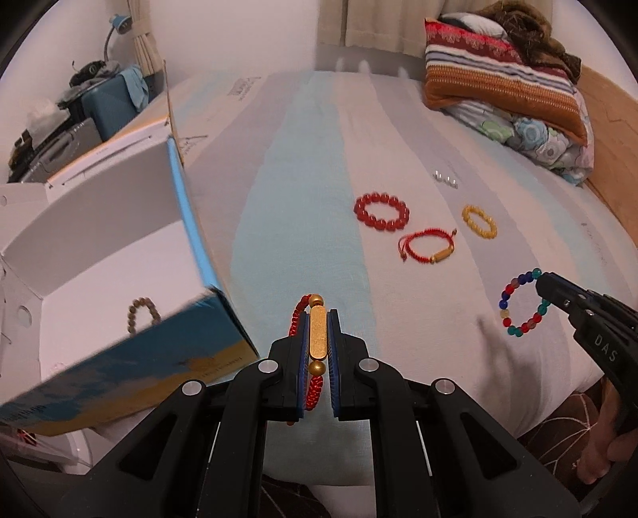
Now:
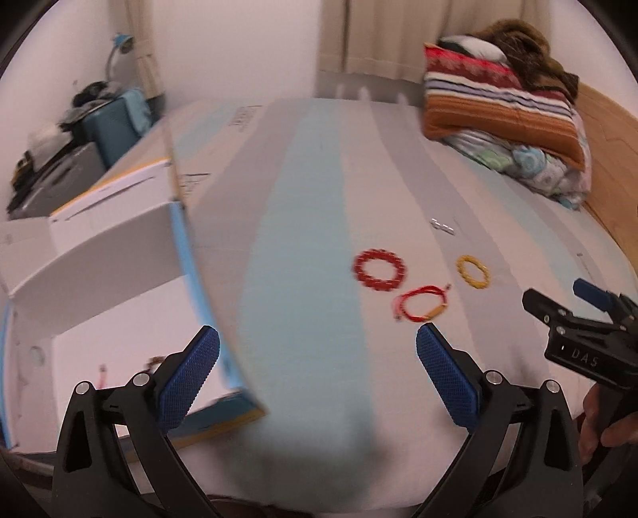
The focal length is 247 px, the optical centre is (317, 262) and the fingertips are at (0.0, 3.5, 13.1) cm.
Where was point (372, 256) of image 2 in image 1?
[374, 199]
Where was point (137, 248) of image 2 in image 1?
[131, 190]
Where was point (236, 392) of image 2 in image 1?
[215, 292]
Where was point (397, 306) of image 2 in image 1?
[402, 245]
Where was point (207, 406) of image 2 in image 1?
[178, 315]
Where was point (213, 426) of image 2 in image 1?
[193, 363]
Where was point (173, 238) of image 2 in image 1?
[169, 171]
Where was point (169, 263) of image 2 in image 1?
[163, 205]
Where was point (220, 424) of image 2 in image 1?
[201, 362]
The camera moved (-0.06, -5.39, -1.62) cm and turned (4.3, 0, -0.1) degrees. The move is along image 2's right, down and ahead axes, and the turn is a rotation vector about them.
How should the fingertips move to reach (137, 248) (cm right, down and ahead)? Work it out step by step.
In image 1: (131, 190)
Lens distortion: too large to triangulate
Depth by eye: about 24.9 cm
Right of the camera: about -22.5 cm
Down from the camera: about -1.7 cm
Offset = (right, down, depth) - fingertips = (-22.5, -1.7, 24.9) - (0.0, 3.5, 13.1) = (-22.5, -5.2, 11.8) cm
Would closing now pinch that exact spot? no
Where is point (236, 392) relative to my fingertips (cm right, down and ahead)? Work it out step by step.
In image 1: (215, 292)
Lens distortion: too large to triangulate
Depth by eye: about 12.4 cm
Right of the camera: about -4.7 cm
Down from the camera: about 7.6 cm
Offset = (right, down, depth) - fingertips = (-4.7, 7.6, 12.4) - (0.0, 3.5, 13.1) = (-4.7, 4.1, -0.7) cm
Would closing now pinch that exact spot? no
